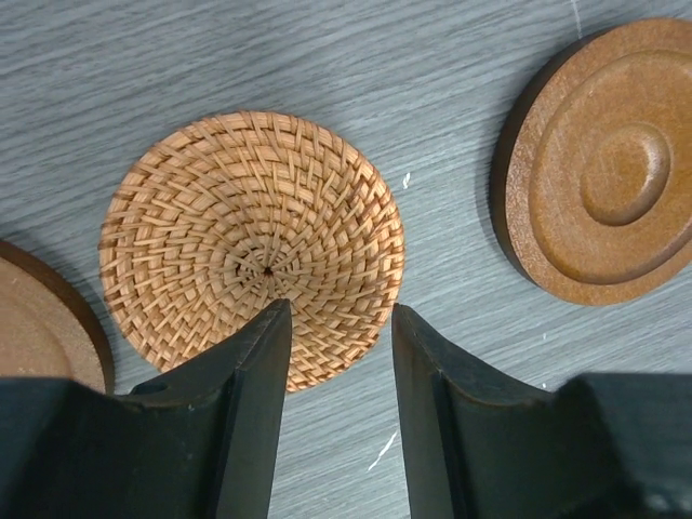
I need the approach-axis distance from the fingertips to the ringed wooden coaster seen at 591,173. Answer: approx. 50 millimeters
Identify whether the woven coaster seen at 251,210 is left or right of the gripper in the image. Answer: left
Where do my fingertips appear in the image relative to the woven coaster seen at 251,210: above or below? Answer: below
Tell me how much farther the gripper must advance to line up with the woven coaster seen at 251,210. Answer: approx. 22 millimeters
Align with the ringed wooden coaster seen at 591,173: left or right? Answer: right
